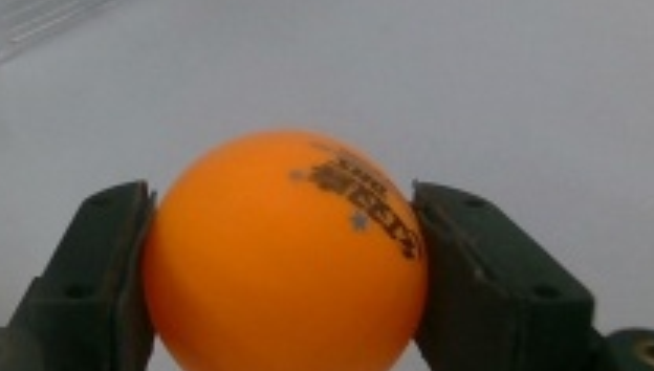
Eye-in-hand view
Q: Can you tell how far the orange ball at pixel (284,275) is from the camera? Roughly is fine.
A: 0.07 m.
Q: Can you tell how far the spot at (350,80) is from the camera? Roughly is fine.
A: 0.24 m.
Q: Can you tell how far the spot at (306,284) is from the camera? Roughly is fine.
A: 0.07 m.
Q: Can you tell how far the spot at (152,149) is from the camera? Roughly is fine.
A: 0.22 m.
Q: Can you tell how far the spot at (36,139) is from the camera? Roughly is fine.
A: 0.22 m.
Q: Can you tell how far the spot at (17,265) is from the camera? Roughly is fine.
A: 0.19 m.
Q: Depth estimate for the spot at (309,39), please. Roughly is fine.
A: 0.26 m.
